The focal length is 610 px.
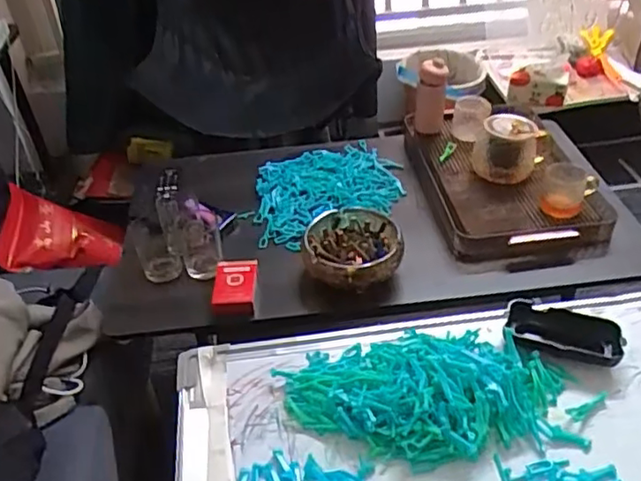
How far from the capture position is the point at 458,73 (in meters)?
1.60

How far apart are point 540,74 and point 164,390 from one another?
1140 mm

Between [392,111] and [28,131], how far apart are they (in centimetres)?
109.4

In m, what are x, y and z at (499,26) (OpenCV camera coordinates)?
(0.525, -0.630, 1.796)

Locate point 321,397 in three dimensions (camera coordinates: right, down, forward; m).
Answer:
(0.001, 0.142, 0.554)

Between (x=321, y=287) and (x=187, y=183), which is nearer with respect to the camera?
(x=321, y=287)

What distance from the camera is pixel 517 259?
0.88 m

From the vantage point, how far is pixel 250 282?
0.88 meters

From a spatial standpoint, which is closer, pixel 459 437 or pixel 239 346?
pixel 459 437

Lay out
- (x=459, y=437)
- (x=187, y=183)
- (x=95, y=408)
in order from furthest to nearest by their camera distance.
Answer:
(x=187, y=183), (x=95, y=408), (x=459, y=437)

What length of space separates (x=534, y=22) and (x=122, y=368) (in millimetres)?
1435

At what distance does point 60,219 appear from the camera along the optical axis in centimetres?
149.3

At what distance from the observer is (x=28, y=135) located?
5.993ft

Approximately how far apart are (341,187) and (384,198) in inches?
3.02

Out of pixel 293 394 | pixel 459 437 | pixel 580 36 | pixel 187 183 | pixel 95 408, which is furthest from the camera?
pixel 580 36

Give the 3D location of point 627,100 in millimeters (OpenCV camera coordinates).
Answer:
(791, -362, 1578)

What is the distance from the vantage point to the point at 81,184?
184.8 centimetres

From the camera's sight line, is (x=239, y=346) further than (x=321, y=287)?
No

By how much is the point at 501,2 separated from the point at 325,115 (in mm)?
777

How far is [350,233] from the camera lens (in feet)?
2.90

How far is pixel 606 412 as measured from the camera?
55.4cm

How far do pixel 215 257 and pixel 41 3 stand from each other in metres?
1.43

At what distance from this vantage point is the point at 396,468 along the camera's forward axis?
512 millimetres
